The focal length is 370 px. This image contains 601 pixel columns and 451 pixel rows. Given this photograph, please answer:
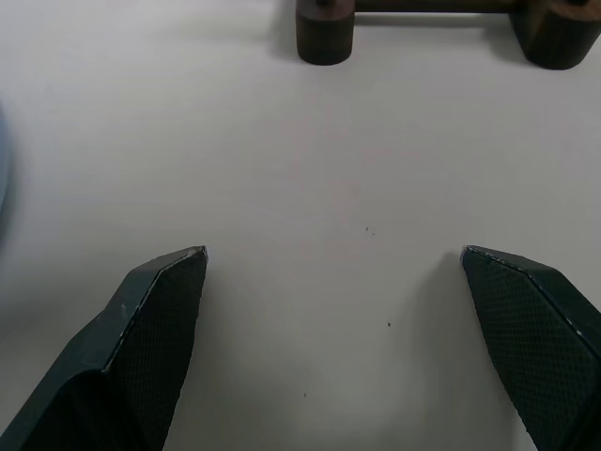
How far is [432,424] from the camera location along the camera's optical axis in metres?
0.086

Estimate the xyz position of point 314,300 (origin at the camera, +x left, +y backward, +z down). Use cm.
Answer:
(-0.4, -10.1, 2.0)

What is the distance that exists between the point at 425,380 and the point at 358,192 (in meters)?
0.057

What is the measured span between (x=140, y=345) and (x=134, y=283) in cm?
1.2

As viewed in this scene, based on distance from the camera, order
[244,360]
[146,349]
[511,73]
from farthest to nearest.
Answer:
[511,73] > [244,360] > [146,349]

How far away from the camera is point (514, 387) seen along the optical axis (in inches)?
3.06

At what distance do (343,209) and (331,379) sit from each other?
0.049m

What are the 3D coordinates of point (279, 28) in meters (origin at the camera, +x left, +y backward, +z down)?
(0.010, -0.161, -0.087)

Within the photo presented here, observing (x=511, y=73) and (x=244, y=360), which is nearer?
(x=244, y=360)

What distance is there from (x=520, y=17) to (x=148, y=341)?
18.3 cm

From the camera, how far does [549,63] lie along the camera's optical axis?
0.478 ft

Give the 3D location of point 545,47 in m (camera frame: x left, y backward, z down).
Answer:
(-0.095, -0.142, -0.071)

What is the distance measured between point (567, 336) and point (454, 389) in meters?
0.035

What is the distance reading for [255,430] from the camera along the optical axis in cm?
8.5

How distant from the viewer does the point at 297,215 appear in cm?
11.3

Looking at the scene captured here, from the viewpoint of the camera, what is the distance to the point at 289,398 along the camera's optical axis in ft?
0.292

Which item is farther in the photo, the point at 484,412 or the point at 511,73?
the point at 511,73

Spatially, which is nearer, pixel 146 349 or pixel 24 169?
pixel 146 349

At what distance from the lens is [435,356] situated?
0.093m

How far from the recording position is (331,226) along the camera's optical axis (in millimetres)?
111

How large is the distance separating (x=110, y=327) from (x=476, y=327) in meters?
0.086

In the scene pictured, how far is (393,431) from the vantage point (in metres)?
0.085

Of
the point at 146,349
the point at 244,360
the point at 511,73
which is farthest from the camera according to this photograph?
the point at 511,73
